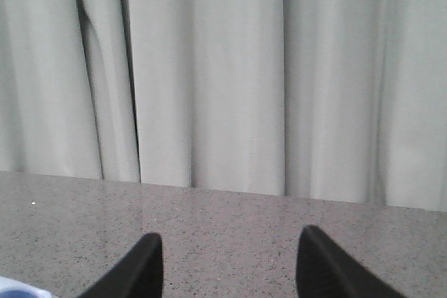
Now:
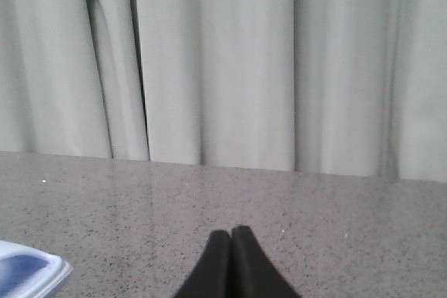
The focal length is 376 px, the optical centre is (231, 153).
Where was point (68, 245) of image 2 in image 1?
[56, 272]
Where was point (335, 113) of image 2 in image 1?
[325, 140]
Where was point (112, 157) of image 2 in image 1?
[103, 178]
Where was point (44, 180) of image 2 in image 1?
[33, 202]
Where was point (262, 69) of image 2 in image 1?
[254, 96]
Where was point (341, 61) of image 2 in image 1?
[331, 91]
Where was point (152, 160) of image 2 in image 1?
[143, 182]
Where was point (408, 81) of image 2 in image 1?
[395, 111]
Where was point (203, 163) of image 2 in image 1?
[193, 186]
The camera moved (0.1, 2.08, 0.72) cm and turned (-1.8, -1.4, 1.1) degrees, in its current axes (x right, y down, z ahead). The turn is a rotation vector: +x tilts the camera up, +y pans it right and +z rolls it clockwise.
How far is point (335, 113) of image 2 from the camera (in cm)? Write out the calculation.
In image 1: (325, 140)
Lens distortion: small
Corrected for the turn = (325, 140) rotated by (1.8, 1.4, -1.1) degrees = (335, 126)
Parallax in y = 126 - 113 = 13 px
Pixels from centre = 126 - 153 = -27 px
Depth = (focal length * move down - pixels from centre * move ahead) / parallax = (376 * 2.08 - (-27) * 0.72) / 13 = (782.08 - (-19.44)) / 13 = 801.52 / 13 = 61.7 cm
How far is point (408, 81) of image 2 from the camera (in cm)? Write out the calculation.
In image 1: (395, 111)
Lens distortion: small
Corrected for the turn = (395, 111) rotated by (1.8, 1.4, -1.1) degrees = (406, 95)
Parallax in y = 95 - 81 = 14 px
Pixels from centre = 95 - 153 = -58 px
Depth = (focal length * move down - pixels from centre * move ahead) / parallax = (376 * 2.08 - (-58) * 0.72) / 14 = (782.08 - (-41.76)) / 14 = 823.84 / 14 = 58.8 cm
